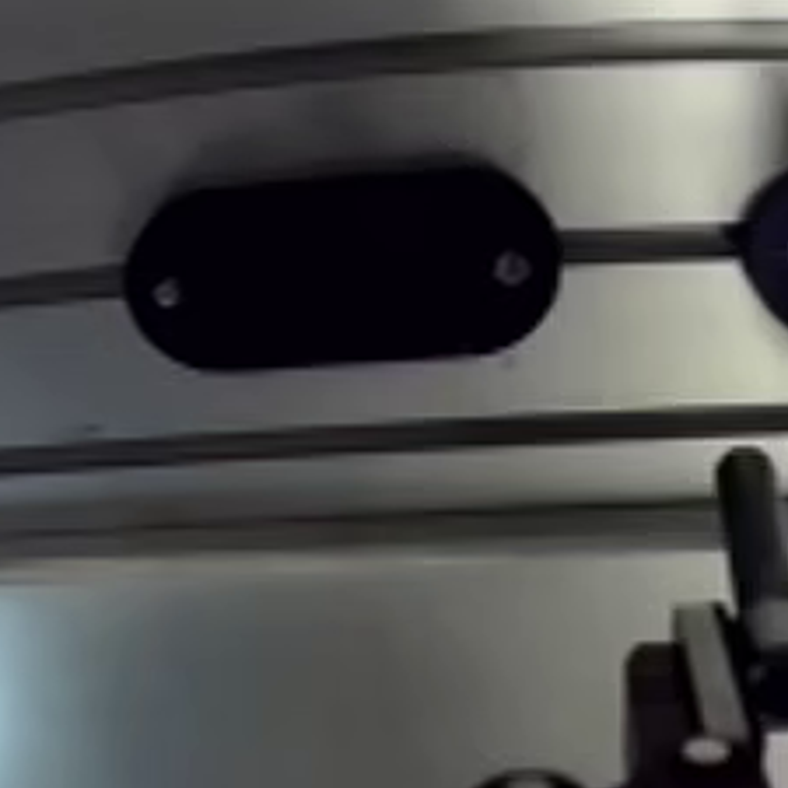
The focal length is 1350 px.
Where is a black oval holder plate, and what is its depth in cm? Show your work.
Position in the image: (351, 267)
Edges: (123, 287), (559, 251)
Apparent span = sqrt((559 - 123)^2 + (287 - 251)^2) = 437 px
Physical span: about 10.4 cm
Depth = focal length * physical span / apparent span = 1350 * 10.4 / 437 = 32.1 cm
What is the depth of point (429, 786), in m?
0.405
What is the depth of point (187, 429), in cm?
34.1
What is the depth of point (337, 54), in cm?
29.5
